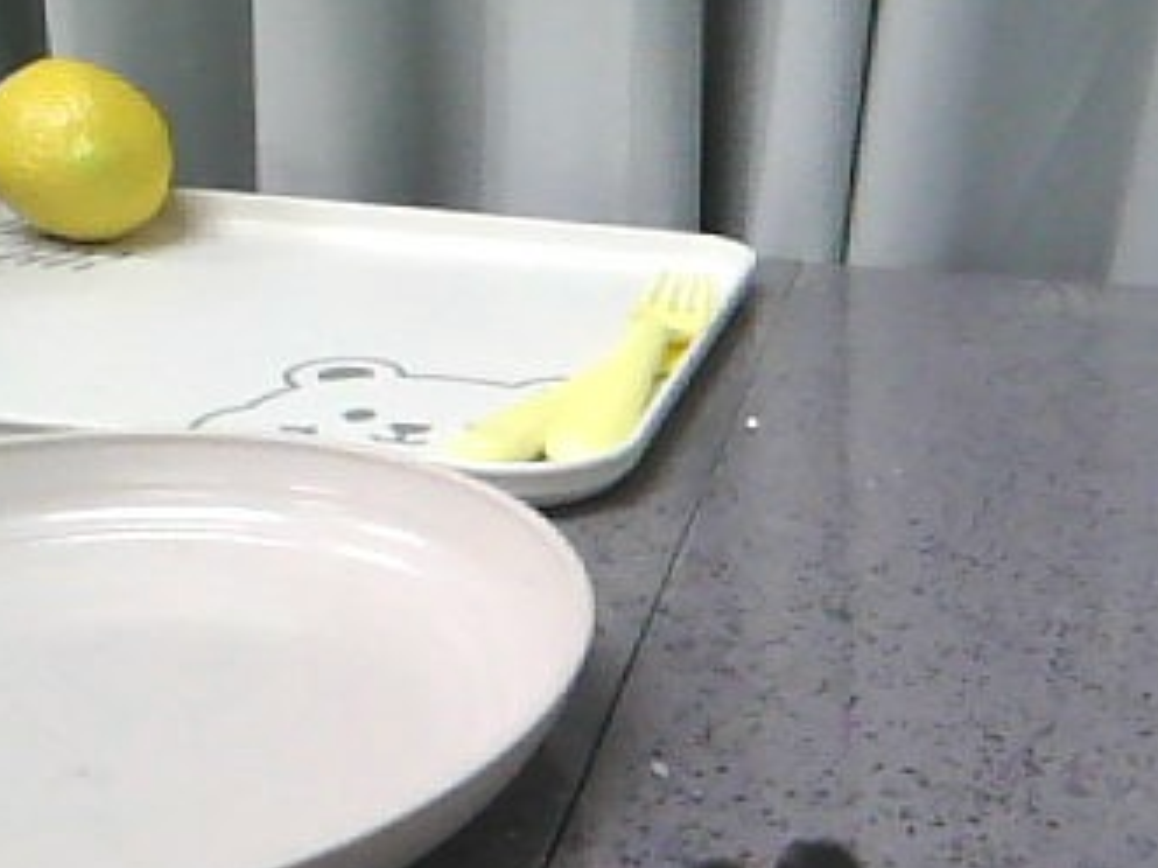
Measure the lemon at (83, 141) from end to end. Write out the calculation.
Real span ~ 6.2 cm
Edge pixels: (14, 210), (136, 89)
Apparent span = sqrt((136 - 14)**2 + (210 - 89)**2) = 172 px
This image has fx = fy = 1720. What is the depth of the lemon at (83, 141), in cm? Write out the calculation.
Depth = focal length * real span / apparent span = 1720 * 6.2 / 172 = 62.0 cm
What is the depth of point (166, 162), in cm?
65.3
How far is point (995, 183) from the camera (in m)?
0.705
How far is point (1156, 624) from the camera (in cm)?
39.7
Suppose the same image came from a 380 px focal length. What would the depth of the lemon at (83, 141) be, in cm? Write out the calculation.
Depth = focal length * real span / apparent span = 380 * 6.2 / 172 = 13.7 cm
